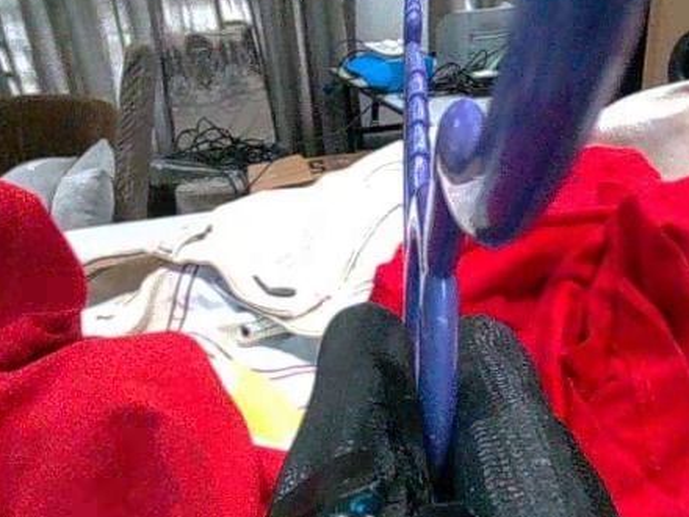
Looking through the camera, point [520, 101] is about 1.9 inches away.
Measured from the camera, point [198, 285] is 14.6 inches away.
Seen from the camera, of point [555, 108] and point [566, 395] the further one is point [566, 395].
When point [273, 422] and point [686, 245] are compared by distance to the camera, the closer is point [686, 245].
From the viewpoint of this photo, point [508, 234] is 2.2 inches away.
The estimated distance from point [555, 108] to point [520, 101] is 0.1 inches.
